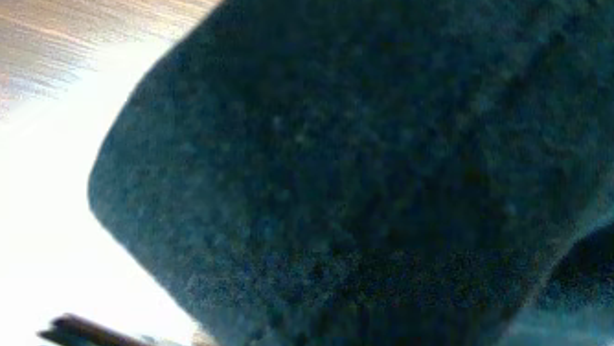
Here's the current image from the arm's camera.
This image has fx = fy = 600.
Give me the depth of the spot at 193,334. Roughly is fine.
Around 42 centimetres
Give me the depth of the spot at 113,0. Roughly is fine.
Around 34 centimetres
Give me the depth of the spot at 21,242. Roughly is fine.
Around 45 centimetres
